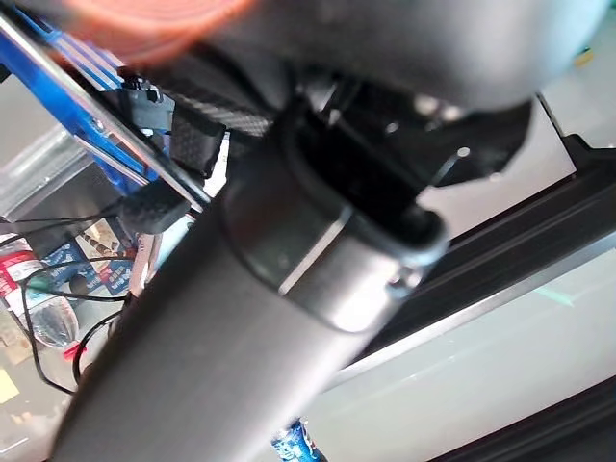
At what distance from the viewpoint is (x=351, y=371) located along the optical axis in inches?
13.83

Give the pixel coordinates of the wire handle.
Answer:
(164, 177)
